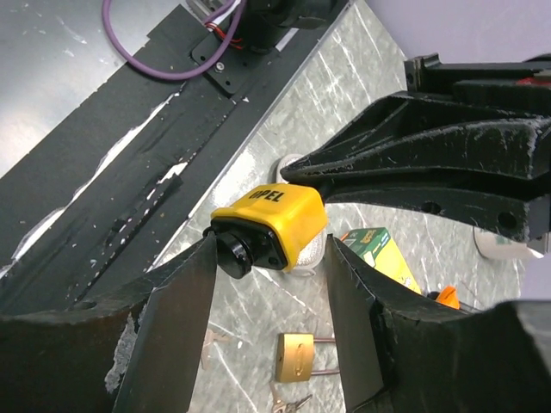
<question>What's the distance from my viewpoint to the spot at [41, 48] (cm)? No need to be exact. Format: JSON</question>
<answer>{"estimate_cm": 32}</answer>
<question>What's the distance from my viewpoint to the spot at [199, 66] (cm)? No need to be exact. Format: JSON</question>
<answer>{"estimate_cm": 41}</answer>
<question>What's the distance from my viewpoint to the spot at [398, 21] (cm)? No need to be exact. Format: JSON</question>
<answer>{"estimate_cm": 63}</answer>
<question>What's the distance from my viewpoint to the spot at [32, 127] (cm)? No need to be exact. Format: JSON</question>
<answer>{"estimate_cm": 31}</answer>
<question>What's the distance from my viewpoint to the spot at [322, 363] (cm)? No need to be exact. Format: JSON</question>
<answer>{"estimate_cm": 45}</answer>
